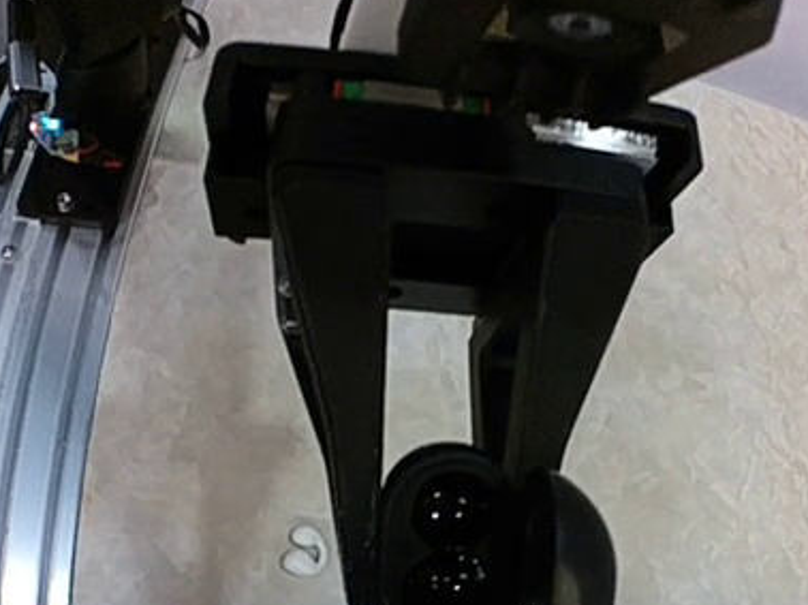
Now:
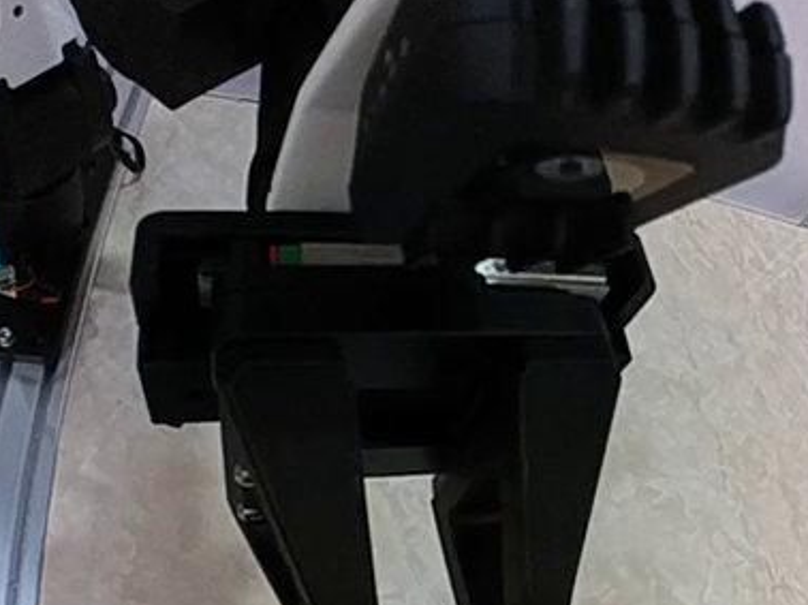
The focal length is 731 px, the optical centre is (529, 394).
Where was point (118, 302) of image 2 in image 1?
[179, 171]
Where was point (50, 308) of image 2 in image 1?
[111, 173]
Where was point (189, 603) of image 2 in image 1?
[236, 464]
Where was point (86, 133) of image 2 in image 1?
[156, 1]
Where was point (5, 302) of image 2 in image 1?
[66, 167]
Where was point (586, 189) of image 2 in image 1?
moved
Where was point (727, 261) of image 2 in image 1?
[784, 170]
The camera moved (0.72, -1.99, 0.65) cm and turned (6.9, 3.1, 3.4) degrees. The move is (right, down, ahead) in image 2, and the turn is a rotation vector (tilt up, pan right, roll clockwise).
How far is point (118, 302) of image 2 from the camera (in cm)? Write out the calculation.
Same point in image 1: (179, 171)
Lens distortion: too large to triangulate
Estimated depth ~ 41.5 cm
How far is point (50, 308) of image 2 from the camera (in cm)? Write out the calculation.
Same point in image 1: (111, 173)
Lens distortion: too large to triangulate
Estimated depth ~ 38.0 cm
